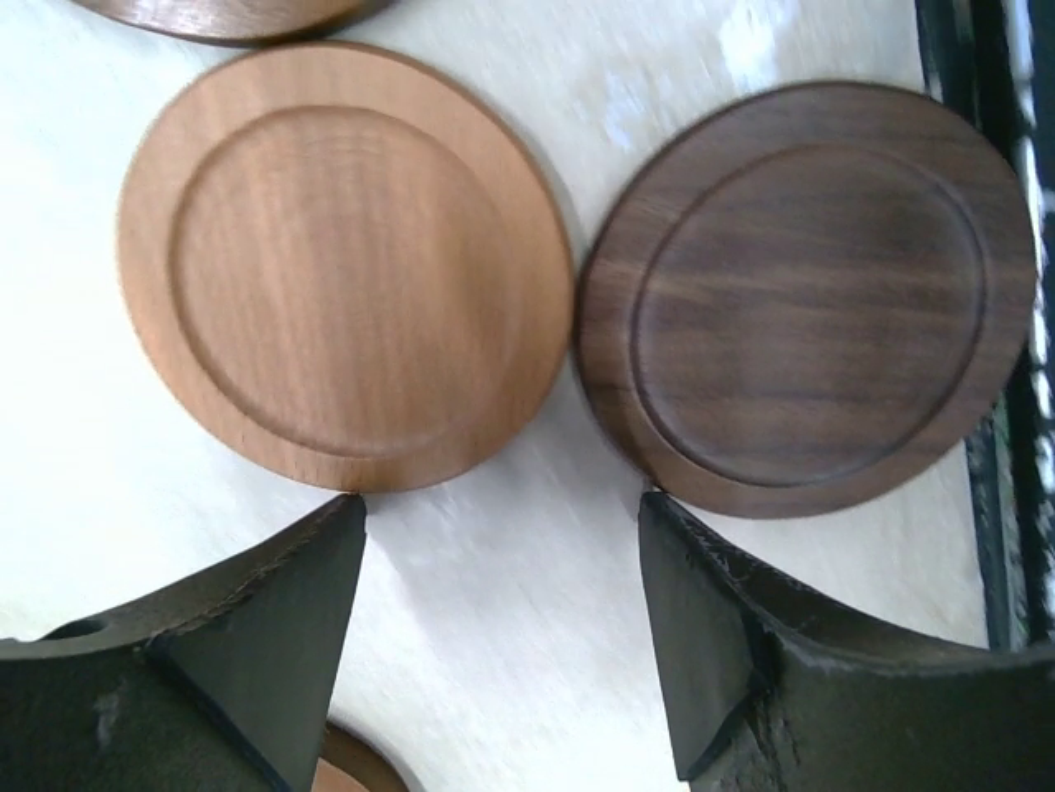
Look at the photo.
Prompt: Is the ringed brown coaster seen at (808, 292) more than 0.15 m in width? True or false?
Response: False

Prompt: What's the camera depth reading for the ringed brown coaster seen at (808, 292)?
Response: 0.127 m

